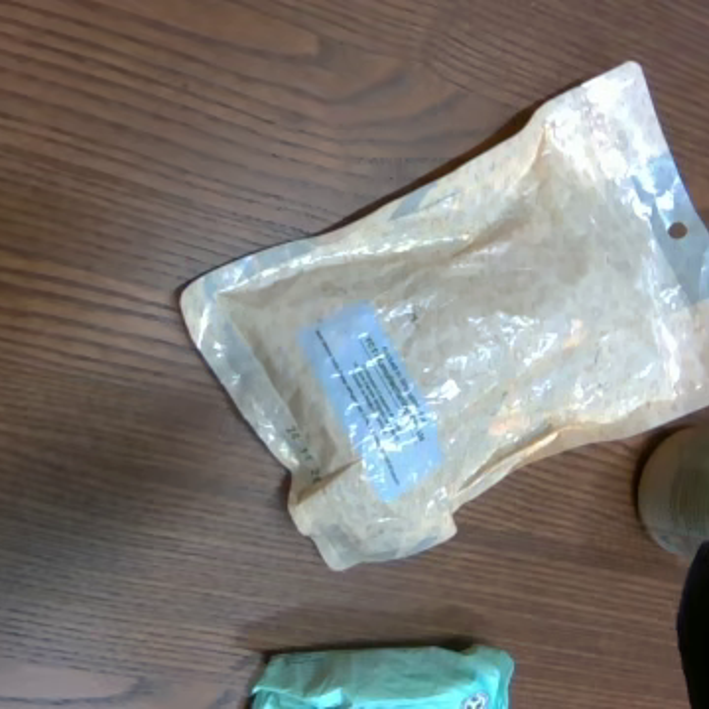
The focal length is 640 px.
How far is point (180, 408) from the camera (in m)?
0.27
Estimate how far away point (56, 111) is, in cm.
25.1
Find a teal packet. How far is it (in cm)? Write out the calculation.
Location: (390, 678)
Edges: (260, 677), (509, 677)
Size in pixels = 509 - 260 = 249 px
Real size ≈ 11.2 cm
Depth = focal length · real size / size in pixels = 640 · 11.2 / 249 = 28.8 cm
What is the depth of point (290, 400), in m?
0.26
